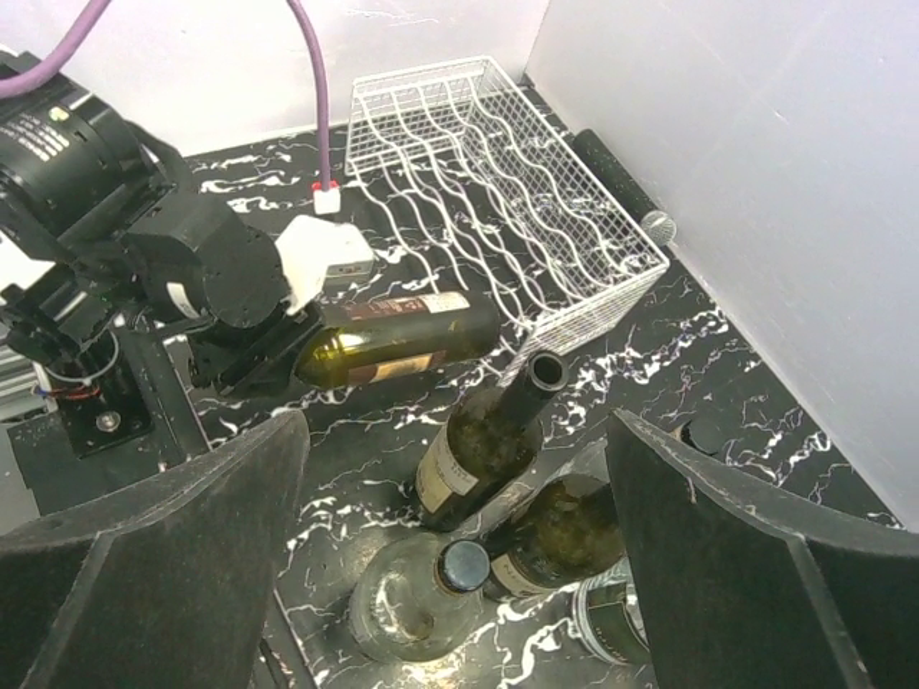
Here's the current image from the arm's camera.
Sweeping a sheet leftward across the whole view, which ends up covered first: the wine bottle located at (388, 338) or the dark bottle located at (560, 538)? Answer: the dark bottle
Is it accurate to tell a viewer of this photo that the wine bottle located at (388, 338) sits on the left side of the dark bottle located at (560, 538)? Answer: yes
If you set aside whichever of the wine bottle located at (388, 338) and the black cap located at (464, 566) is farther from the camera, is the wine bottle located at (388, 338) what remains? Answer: no
